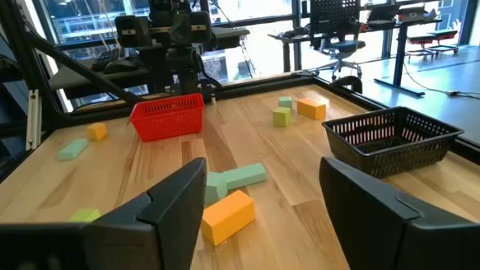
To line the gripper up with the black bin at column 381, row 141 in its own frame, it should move 229 mm right and 136 mm down.
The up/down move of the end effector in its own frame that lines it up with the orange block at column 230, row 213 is 145 mm down.
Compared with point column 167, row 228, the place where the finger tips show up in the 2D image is higher.
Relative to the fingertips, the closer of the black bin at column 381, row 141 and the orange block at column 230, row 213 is the orange block.
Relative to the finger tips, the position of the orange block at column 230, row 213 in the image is lower.
